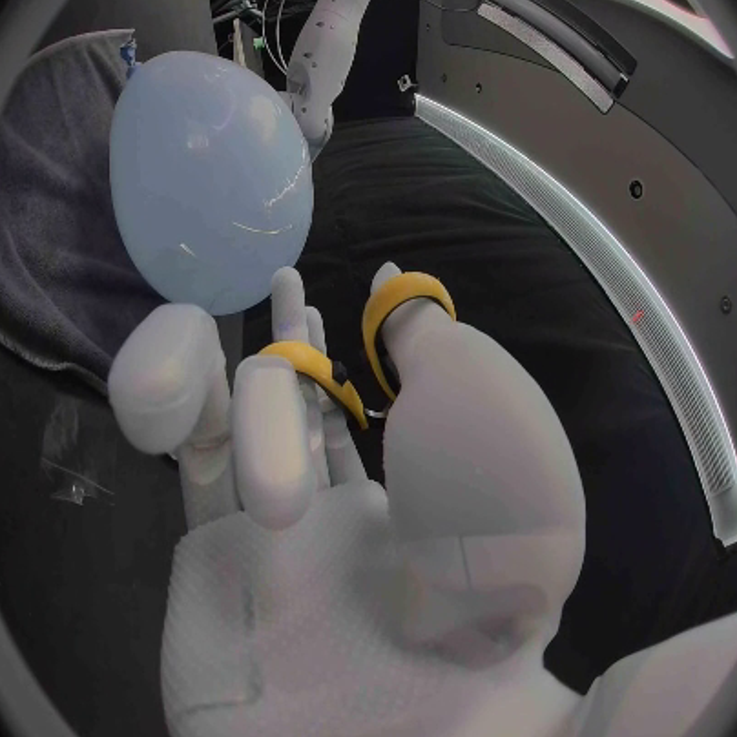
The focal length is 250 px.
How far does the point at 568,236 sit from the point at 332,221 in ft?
4.253

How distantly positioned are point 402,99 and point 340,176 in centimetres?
135.5

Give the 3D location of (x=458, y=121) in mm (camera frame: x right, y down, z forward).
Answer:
(705, -1565, 1476)

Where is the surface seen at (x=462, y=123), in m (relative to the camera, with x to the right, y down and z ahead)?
(0.723, -1.530, 1.453)

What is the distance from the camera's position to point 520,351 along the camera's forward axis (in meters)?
0.757

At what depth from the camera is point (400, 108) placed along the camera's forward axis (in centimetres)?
188.4

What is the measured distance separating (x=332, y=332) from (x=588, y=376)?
3.155 ft

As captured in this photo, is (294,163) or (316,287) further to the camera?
(316,287)

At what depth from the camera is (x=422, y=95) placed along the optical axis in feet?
5.670

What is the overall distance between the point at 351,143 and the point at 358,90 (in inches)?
28.47

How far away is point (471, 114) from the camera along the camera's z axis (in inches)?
52.77

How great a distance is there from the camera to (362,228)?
3.515 ft

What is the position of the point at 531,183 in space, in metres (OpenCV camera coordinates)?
(0.991, -0.903, 1.129)

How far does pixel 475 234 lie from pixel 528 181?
64.1 cm

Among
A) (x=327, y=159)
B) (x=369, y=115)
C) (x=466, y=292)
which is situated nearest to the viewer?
(x=466, y=292)

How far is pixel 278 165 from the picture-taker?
0.147 m

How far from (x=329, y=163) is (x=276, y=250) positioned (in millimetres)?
1638

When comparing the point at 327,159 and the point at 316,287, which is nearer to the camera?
the point at 316,287

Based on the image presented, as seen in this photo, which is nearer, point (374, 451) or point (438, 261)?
point (374, 451)

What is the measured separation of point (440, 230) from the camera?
1043 millimetres

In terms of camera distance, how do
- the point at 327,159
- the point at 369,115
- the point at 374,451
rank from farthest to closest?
the point at 369,115 → the point at 327,159 → the point at 374,451

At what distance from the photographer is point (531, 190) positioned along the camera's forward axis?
1.148 m

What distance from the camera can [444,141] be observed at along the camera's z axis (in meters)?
1.594
